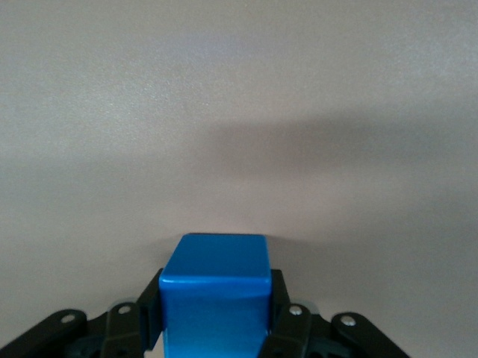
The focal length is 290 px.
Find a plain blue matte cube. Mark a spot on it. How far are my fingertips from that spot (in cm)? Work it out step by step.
Where the fingertips would meet: pixel (221, 285), depth ≈ 16.4 cm
Plain blue matte cube: pixel (214, 279), depth ≈ 12.5 cm
Forward = object depth - fingertip depth = 12.5 - 16.4 = -3.9 cm
Right of the fingertips ≈ -0.1 cm
Down from the fingertips ≈ -1.7 cm
Straight-line distance = √(forward² + right² + down²) = √((-3.9)² + (-0.1)² + (-1.7)²) = 4.3 cm
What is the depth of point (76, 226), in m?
0.18
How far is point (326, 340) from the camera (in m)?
0.10
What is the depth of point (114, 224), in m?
0.17
